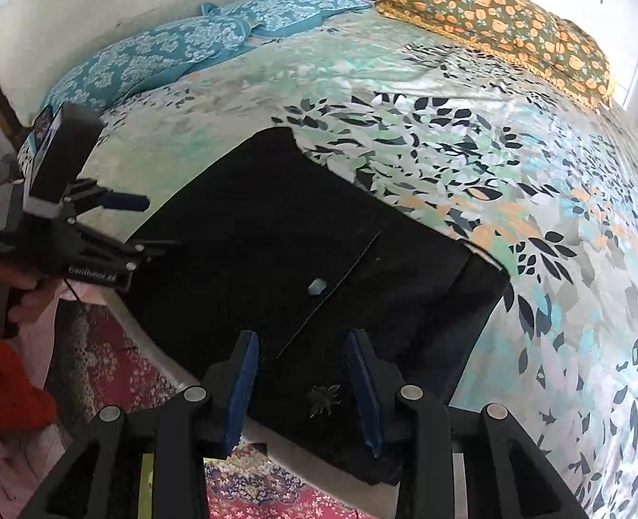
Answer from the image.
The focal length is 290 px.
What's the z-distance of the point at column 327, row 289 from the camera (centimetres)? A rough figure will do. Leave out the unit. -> 20
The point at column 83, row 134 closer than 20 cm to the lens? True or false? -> true
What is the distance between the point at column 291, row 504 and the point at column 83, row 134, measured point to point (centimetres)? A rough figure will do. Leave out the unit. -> 70
